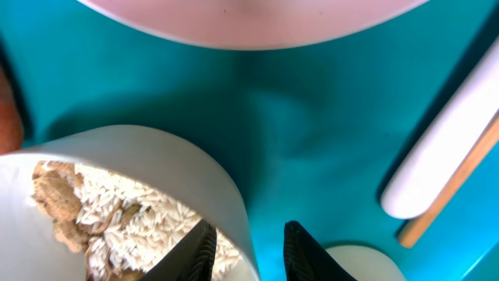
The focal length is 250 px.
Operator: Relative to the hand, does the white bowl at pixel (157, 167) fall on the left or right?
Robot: left
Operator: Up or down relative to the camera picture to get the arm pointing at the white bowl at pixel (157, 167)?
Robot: up
